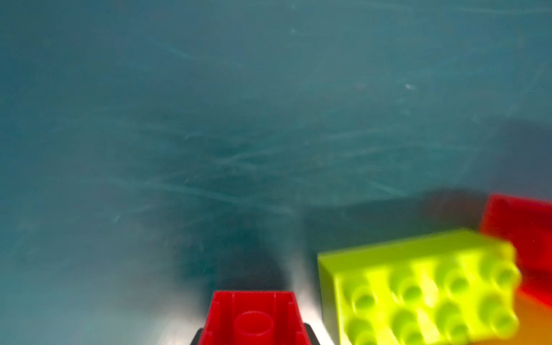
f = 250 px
### What's the distance from my viewpoint to the spot at <284, 12> (cm)? Leave out the unit.
9.2

### Estimate the camera's range to the spot at <53, 212>. (in cm) Leave out the unit.
8.6

### Tell me how far into the scene the spot at <21, 176> sits, measured from the camera. (in cm) Leave out the unit.
8.3

### is the spot at <394, 142> further away than 8 cm from cam
(Y/N)
Y

### Say the depth of the spot at <0, 137>. (in cm) Leave out the unit.
8.1

### how far is it the spot at <0, 137> to the spot at <284, 12>
(in cm) Leave out the unit.
11.2

### Estimate the distance between the camera and the spot at <34, 326>. (in cm) Leave out the unit.
8.8

